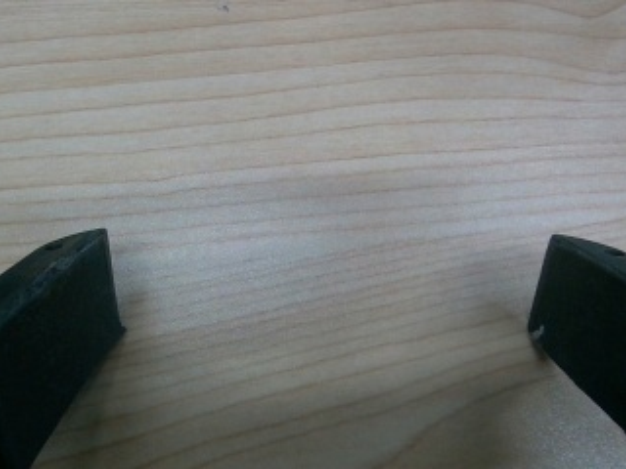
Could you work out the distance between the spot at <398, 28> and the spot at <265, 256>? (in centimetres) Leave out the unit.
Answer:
9.0
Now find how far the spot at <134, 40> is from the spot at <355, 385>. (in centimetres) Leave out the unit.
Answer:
12.1
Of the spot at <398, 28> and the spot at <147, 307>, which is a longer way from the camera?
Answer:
spot at <398, 28>
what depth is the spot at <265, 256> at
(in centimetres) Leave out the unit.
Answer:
10.3
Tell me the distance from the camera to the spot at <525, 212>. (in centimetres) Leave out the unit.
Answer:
11.3
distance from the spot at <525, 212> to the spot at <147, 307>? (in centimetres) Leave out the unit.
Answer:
9.7
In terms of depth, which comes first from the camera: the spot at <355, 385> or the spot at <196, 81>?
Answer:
spot at <355, 385>
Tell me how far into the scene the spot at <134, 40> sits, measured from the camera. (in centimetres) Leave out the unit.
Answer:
13.0
